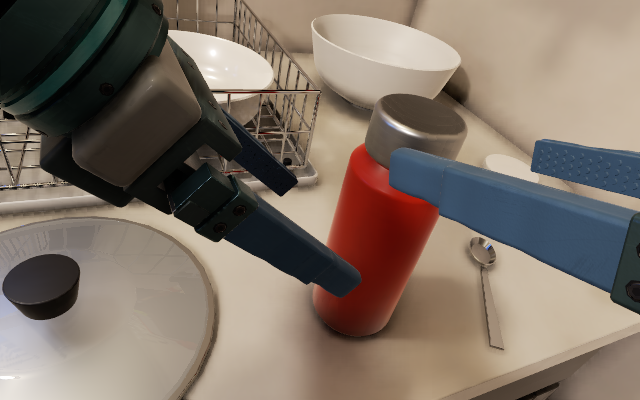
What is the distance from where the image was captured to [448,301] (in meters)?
0.369

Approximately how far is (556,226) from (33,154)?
0.472m

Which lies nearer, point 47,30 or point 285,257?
point 47,30

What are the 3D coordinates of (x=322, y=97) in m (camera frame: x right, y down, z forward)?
(0.004, -0.168, 0.665)

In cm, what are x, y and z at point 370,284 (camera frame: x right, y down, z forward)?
(3.5, 5.8, 27.9)

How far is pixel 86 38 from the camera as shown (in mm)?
114

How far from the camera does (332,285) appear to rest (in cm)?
21.0

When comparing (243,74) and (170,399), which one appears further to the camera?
(243,74)

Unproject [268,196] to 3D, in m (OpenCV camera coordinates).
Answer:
(-0.056, -0.004, 0.438)

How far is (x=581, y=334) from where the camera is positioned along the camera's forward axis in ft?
1.208

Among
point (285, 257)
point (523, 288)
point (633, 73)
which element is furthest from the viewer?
point (633, 73)

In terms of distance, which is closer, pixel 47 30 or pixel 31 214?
pixel 47 30

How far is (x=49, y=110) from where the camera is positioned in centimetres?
12.1

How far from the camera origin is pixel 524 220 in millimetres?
115

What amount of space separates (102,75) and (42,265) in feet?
0.654

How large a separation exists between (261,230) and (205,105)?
0.050m

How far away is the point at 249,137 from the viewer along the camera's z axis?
0.243 m

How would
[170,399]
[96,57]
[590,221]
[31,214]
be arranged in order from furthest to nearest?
[31,214]
[170,399]
[96,57]
[590,221]

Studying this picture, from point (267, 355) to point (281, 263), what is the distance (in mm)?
149

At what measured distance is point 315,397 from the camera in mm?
277

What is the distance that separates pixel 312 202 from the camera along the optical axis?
44.4cm

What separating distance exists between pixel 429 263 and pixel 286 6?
56.7 cm

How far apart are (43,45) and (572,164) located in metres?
0.217
